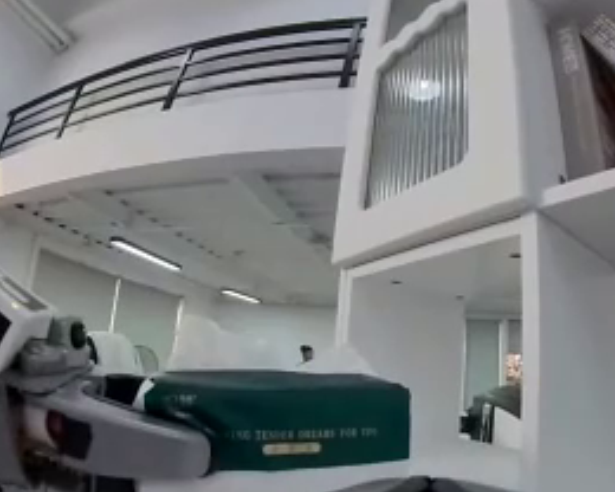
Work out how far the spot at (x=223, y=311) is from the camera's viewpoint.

about 20.6 ft

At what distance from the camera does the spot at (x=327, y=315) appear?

about 18.7 ft

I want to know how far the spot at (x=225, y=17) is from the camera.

about 10.7 ft

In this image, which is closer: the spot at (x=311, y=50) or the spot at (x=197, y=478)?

the spot at (x=197, y=478)

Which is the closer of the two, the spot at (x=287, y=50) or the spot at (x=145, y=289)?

the spot at (x=287, y=50)

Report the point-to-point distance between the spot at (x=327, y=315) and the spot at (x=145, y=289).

about 9.7 ft

